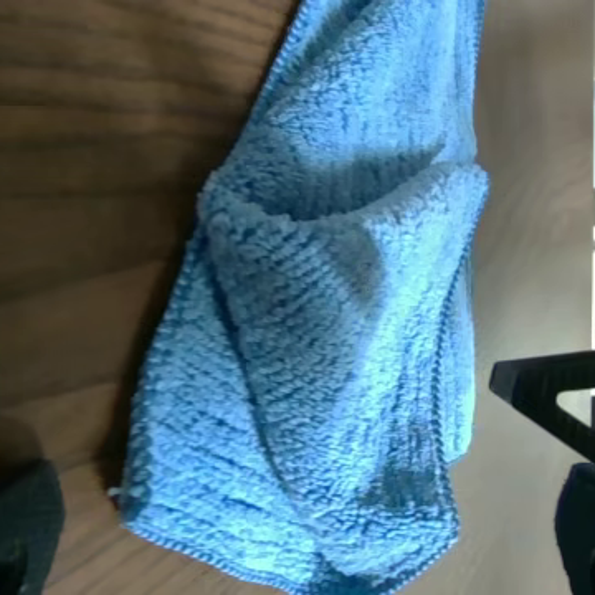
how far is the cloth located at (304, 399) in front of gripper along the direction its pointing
2.9 cm
